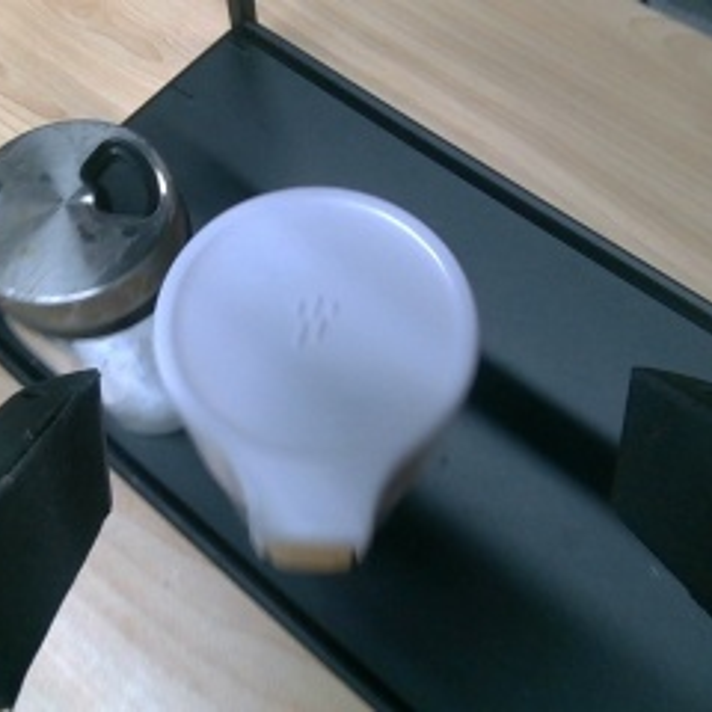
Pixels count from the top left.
Plotting raw top-origin pixel (x, y) centers on a standard y-up chart, which point sits nearer the chart's top, the white-lidded bottle at (318, 354) or the metal-capped shaker?
the white-lidded bottle

Scanning this photo from top to bottom, which do you reach first, the metal-capped shaker or the white-lidded bottle at (318, 354)?
the metal-capped shaker

Horizontally in the camera view, the space between the metal-capped shaker and the white-lidded bottle at (318, 354) lies on which side of the metal-capped shaker, right or left?
right

When the metal-capped shaker is spotted after the white-lidded bottle at (318, 354) during a straight side-to-side glance across the photo, toward which side, right or left, is the glance moving?
left

